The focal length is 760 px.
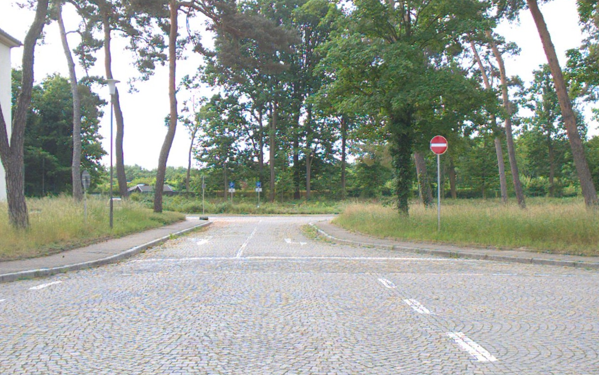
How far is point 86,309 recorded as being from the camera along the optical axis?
1024 cm

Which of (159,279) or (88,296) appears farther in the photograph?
(159,279)

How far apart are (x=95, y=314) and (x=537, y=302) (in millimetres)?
6162

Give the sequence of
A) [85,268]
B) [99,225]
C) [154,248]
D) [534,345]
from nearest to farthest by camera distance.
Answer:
[534,345] → [85,268] → [154,248] → [99,225]

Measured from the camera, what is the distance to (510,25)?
95.8ft

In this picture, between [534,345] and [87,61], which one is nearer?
[534,345]

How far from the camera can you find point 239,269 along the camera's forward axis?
1579 centimetres

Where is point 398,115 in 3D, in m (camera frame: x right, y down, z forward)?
(3.82, -2.62, 29.30)

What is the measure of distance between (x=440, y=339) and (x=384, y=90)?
2217cm

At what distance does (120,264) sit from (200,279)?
5522 millimetres

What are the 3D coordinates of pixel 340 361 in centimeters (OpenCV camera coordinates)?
(38, 154, 707)

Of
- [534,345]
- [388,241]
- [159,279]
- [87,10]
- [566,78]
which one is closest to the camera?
[534,345]

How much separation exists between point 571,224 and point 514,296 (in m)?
10.0

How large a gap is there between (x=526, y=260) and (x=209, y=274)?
899 centimetres

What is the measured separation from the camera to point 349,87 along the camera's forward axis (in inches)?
1184

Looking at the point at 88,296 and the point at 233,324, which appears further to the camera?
the point at 88,296

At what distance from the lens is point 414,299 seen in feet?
37.1

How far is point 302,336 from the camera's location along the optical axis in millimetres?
8245

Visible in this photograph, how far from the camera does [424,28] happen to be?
2940 centimetres

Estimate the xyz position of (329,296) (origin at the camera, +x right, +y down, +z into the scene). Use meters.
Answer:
(0.46, 1.57, 11.53)

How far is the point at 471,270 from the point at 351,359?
31.3 feet

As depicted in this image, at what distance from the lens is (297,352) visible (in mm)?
7385

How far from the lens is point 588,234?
20.5m
